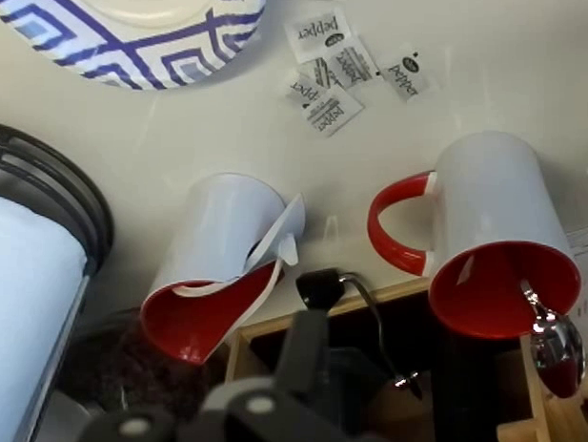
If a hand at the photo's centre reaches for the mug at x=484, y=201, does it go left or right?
Right
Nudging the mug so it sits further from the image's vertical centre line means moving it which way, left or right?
Right
